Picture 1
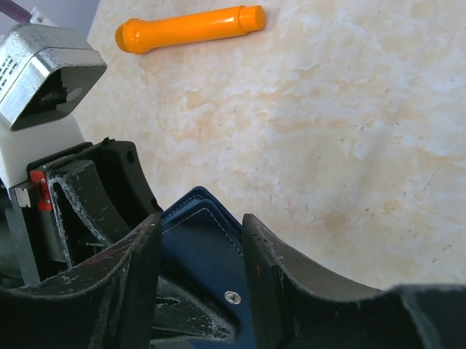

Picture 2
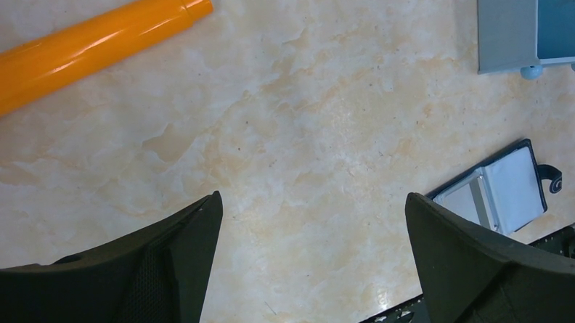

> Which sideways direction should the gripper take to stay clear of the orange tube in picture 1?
right
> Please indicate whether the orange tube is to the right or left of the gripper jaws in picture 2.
left
